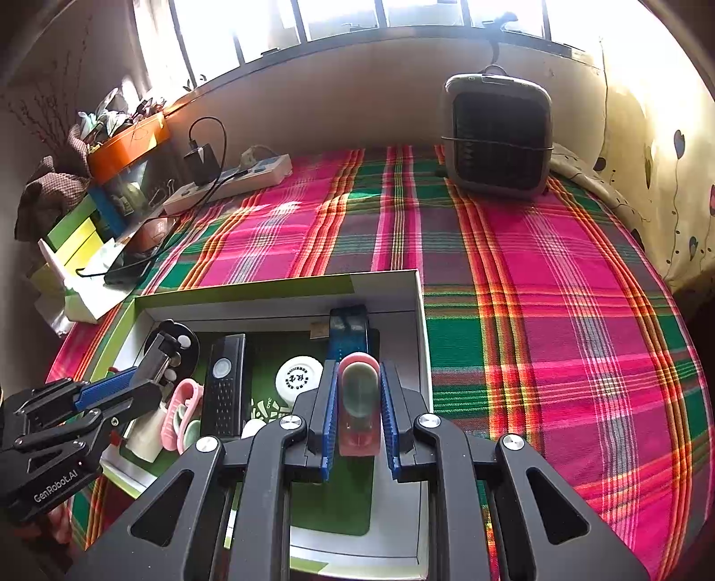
Q1. Give a pixel on a pink oval case, and its distance along the optical axis in inches. Answer in JSON.
A1. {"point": [357, 402], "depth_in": 4}

Q2. Nearer to camera: the pink-and-green plaid cloth at column 558, row 291, or the surface at column 322, row 419? Answer in JSON.
A2. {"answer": "surface at column 322, row 419"}

Q3. Depth of the surface at column 396, row 199 from the viewer? (Unit: inches) Answer in JSON.
A3. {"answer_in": 11}

Q4. Estimate the camera's range to the surface at column 545, row 235. (Unit: inches) Answer in JSON.
A4. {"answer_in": 8}

Q5. Estimate the distance between the camera and the grey heater. (Unit: inches) Answer in JSON.
A5. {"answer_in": 8}

